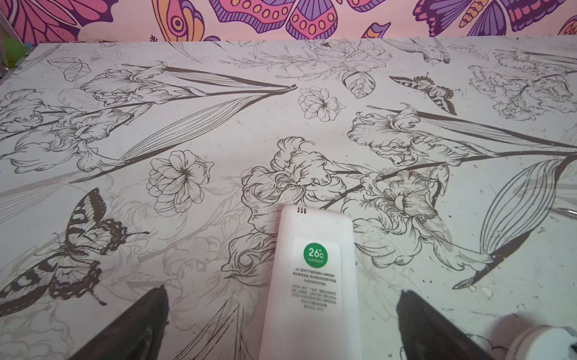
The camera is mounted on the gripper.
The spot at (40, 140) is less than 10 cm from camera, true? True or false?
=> False.
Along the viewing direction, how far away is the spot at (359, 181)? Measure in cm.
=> Depth: 21.8 cm.
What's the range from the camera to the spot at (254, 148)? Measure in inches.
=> 9.1 in, roughly.
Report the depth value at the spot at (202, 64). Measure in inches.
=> Looks like 12.4 in.
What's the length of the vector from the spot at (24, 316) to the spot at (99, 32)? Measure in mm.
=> I get 380 mm.
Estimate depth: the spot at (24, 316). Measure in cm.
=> 13.5 cm, roughly.
